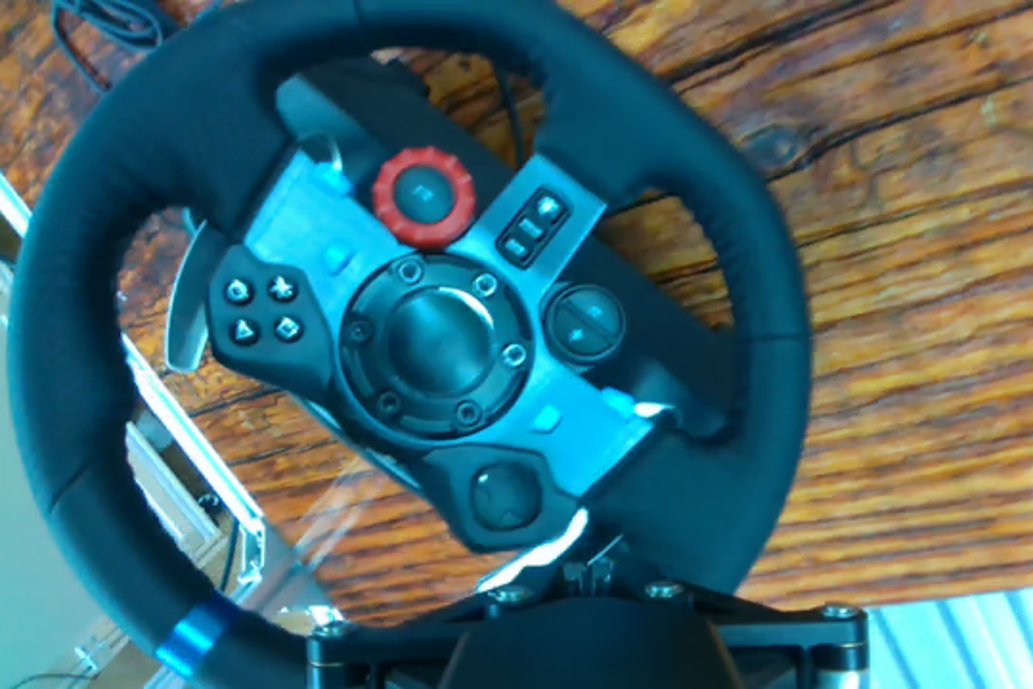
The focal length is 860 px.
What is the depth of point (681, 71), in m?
0.40
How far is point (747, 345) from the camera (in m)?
0.32
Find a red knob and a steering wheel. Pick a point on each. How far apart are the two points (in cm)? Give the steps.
Red knob: pixel (427, 236), depth ≈ 31.3 cm
Steering wheel: pixel (180, 144), depth ≈ 29.7 cm
Offset in the image plane ≈ 8.6 cm
Depth offset = 31.3 - 29.7 = 1.6 cm
Straight-line distance = √(offset in the image plane² + depth offset²) = √(8.6² + 1.6²) = 8.7 cm
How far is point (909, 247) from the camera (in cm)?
40.9
